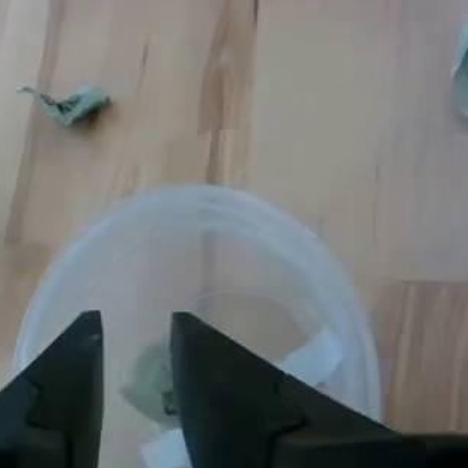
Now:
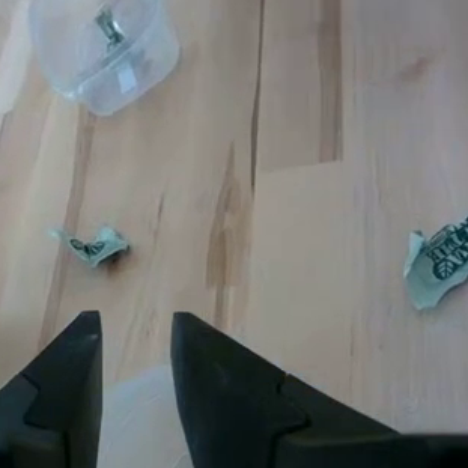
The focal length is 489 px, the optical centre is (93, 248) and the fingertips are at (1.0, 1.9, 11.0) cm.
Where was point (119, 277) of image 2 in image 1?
[98, 136]
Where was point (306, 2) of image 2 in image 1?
out of view
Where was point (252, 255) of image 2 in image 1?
[254, 89]
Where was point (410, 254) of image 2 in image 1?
[461, 44]
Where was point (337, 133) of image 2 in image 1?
out of view
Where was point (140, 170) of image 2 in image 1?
[122, 21]
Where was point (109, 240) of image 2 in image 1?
[85, 93]
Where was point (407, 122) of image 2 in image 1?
out of view
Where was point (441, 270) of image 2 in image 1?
out of view
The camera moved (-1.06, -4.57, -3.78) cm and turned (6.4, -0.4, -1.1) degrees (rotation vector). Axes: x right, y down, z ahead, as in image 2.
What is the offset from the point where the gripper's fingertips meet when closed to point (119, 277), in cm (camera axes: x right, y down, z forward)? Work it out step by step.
Match in image 1: (98, 136)
Lens distortion: small
With the camera's turn undone = (98, 136) rotated by (-6.4, 0.4, 1.1) degrees = (103, 192)
Shift in y = 192 − 277 = -85 px
Pixels from centre = 192 − 248 = -56 px
Depth = (focal length × move down − pixels from centre × move ahead) ÷ shift = (489 × (-4.57) − (-56) × (-3.78)) ÷ (-85) = (-2234.73 − 211.68) ÷ (-85) = -2446.41 ÷ (-85) = 28.8 cm
Right of the camera = (x − centre x) × depth ÷ focal length = (119 − 93) × 28.8 ÷ 489 = 1.5 cm
Down from the camera = (y − centre y) × depth ÷ focal length = (277 − 248) × 28.8 ÷ 489 = 1.7 cm
Offset = (right, down, depth) − fingertips = (1.5, 1.7, 28.8) − (1.0, 1.9, 11.0) = (0.5, -0.2, 17.8) cm
Is that point where the fingertips would close? no
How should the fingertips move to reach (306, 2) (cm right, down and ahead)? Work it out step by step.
Match in image 1: out of view, so can't triangulate
Depth by eye ≈ 28.5 cm
Right of the camera ≈ 12.6 cm
Down from the camera ≈ -14.5 cm
Offset = (right, down, depth) − fingertips = (12.6, -14.5, 28.5) − (1.0, 1.9, 11.0) = (11.6, -16.4, 17.5) cm
Is that point where the fingertips would close? no
